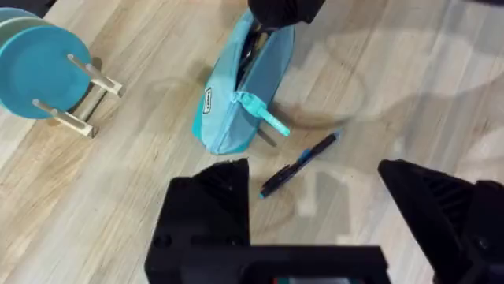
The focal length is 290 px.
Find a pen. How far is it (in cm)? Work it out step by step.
Position in the image: (273, 184)
Edge pixels: (259, 196), (337, 130)
Span in pixels = √((337 − 259)² + (196 − 130)²) = 102 px
Physical span ≈ 14.2 cm
Depth = focal length × physical span ÷ span in pixels = 290 × 14.2 ÷ 102 = 40.4 cm
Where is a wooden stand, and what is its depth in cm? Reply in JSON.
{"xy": [75, 121], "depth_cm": 36.0}
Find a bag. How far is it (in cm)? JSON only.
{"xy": [231, 113], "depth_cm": 30.6}
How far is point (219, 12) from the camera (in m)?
0.439
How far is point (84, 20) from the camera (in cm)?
43.0
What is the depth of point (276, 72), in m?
0.378
